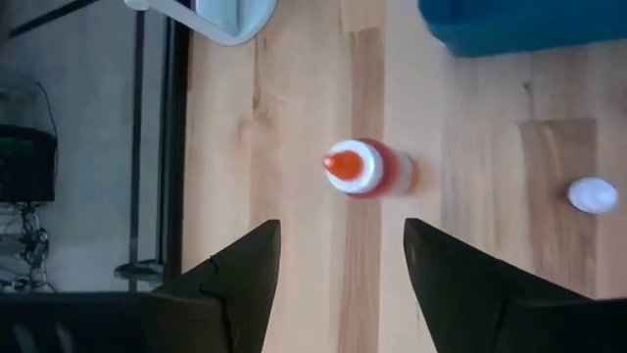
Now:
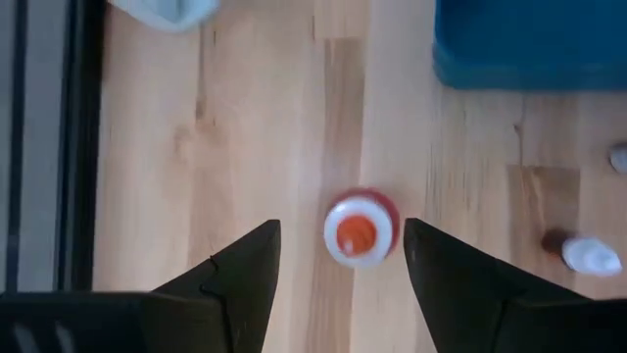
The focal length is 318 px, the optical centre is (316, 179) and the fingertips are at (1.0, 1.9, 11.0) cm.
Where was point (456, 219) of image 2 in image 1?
[471, 179]
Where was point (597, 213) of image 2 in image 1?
[616, 159]
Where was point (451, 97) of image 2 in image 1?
[463, 67]
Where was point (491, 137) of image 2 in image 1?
[502, 98]
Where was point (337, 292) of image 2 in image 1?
[367, 247]
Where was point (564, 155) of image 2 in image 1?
[577, 106]
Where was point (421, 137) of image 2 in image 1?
[436, 106]
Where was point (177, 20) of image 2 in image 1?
[237, 34]
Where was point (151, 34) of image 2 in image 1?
[219, 49]
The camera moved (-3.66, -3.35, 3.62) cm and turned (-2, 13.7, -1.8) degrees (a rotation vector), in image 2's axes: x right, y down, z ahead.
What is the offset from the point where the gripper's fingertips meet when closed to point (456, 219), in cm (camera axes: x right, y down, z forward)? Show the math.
In image 1: (471, 179)
Lens distortion: small
With the camera's turn undone = (471, 179) rotated by (2, -13.7, 1.8) degrees = (385, 172)
Disparity in x = 385 - 456 = -71 px
Pixels from centre = 385 - 316 = 69 px
Depth = (focal length × move right - pixels from centre × move ahead) / disparity = (318 × (-3.66) - 69 × 3.62) / (-71) = (-1163.88 - 249.78) / (-71) = -1413.66 / (-71) = 19.9 cm
Right of the camera = (x - centre x) × depth / focal length = (456 - 316) × 19.9 / 318 = 8.8 cm
Down from the camera = (y - centre y) × depth / focal length = (219 - 179) × 19.9 / 318 = 2.5 cm
From the fingertips = (right, down, depth) - fingertips = (8.8, 2.5, 19.9) - (1.0, 1.9, 11.0) = (7.8, 0.6, 8.9) cm
Is that point where the fingertips would close? no
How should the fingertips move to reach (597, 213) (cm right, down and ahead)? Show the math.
In image 1: (616, 159)
Lens distortion: small
With the camera's turn undone = (616, 159) rotated by (2, -13.7, 1.8) degrees = (498, 159)
Disparity in x = 498 - 597 = -99 px
Pixels from centre = 498 - 316 = 182 px
Depth = (focal length × move right - pixels from centre × move ahead) / disparity = (318 × (-3.66) - 182 × 3.62) / (-99) = (-1163.88 - 658.84) / (-99) = -1822.72 / (-99) = 18.4 cm
Right of the camera ≈ 16.5 cm
Down from the camera ≈ 2.0 cm
From the fingertips = (right, down, depth) - fingertips = (16.5, 2.0, 18.4) - (1.0, 1.9, 11.0) = (15.5, 0.1, 7.4) cm
Is that point where the fingertips would close? no
